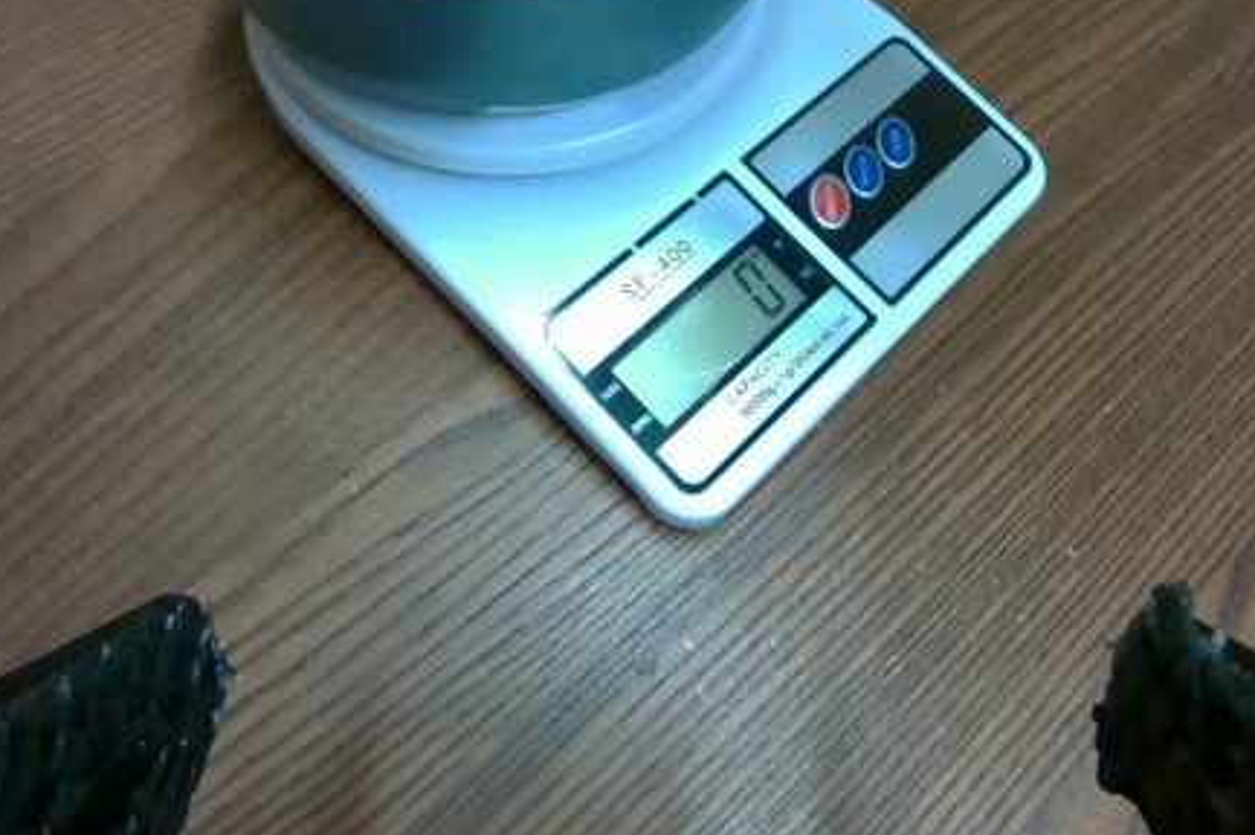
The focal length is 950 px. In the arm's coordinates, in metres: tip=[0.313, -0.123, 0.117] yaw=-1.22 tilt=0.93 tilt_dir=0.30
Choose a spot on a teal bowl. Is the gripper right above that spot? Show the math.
Teal bowl: pixel (534, 15)
Going straight down, the gripper lands at: (636, 733)
Gap right in the image ≈ -0.026 m
Gap up in the image ≈ 0.116 m
Image right, in the arm's axes = (cos(yaw), sin(yaw)) = (cos(-1.22), sin(-1.22)) = (0.344, -0.939)
Image up, in the arm's axes = (-sin(yaw), cos(yaw)) = (0.939, 0.344)
Move = gap right × image right + gap up × image up = -0.026 × (0.344, -0.939) + 0.116 × (0.939, 0.344) = (0.100, 0.064) m
New position = tip + move = (0.313, -0.123) + (0.100, 0.064) = (0.413, -0.059) m
Length of the move = √(0.100² + 0.064²) = 0.119 m
Lined up (within 0.02 m)? 0.119 ≥ 0.02, so no
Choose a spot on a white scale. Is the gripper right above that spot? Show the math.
White scale: pixel (694, 276)
Going straight down, the gripper lands at: (636, 733)
Gap right in the image ≈ 0.010 m
Gap up in the image ≈ 0.103 m
Image right, in the arm's axes = (cos(yaw), sin(yaw)) = (cos(-1.22), sin(-1.22)) = (0.344, -0.939)
Image up, in the arm's axes = (-sin(yaw), cos(yaw)) = (0.939, 0.344)
Move = gap right × image right + gap up × image up = 0.010 × (0.344, -0.939) + 0.103 × (0.939, 0.344) = (0.100, 0.026) m
New position = tip + move = (0.313, -0.123) + (0.100, 0.026) = (0.413, -0.097) m
Length of the move = √(0.100² + 0.026²) = 0.103 m
Lined up (within 0.02 m)? 0.103 ≥ 0.02, so no
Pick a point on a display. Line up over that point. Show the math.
Display: pixel (708, 334)
Going straight down, the gripper lands at: (636, 733)
Gap right in the image ≈ 0.014 m
Gap up in the image ≈ 0.088 m
Image right, in the arm's axes = (cos(yaw), sin(yaw)) = (cos(-1.22), sin(-1.22)) = (0.344, -0.939)
Image up, in the arm's axes = (-sin(yaw), cos(yaw)) = (0.939, 0.344)
Move = gap right × image right + gap up × image up = 0.014 × (0.344, -0.939) + 0.088 × (0.939, 0.344) = (0.087, 0.017) m
New position = tip + move = (0.313, -0.123) + (0.087, 0.017) = (0.400, -0.106) m
Length of the move = √(0.087² + 0.017²) = 0.089 m
Lined up already (within 0.02 m)? 0.089 ≥ 0.02, so no
